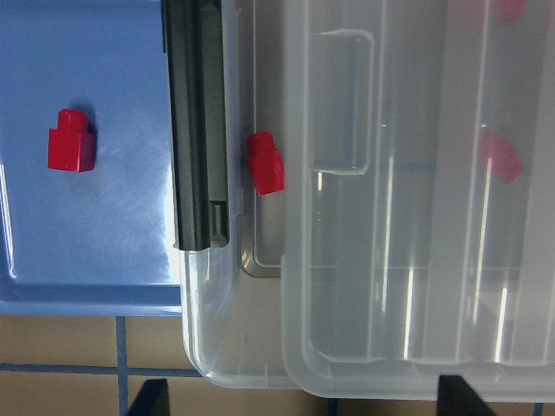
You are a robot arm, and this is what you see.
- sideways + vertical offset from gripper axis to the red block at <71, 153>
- 199 millimeters left; 99 millimeters up
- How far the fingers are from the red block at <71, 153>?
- ~347 millimeters
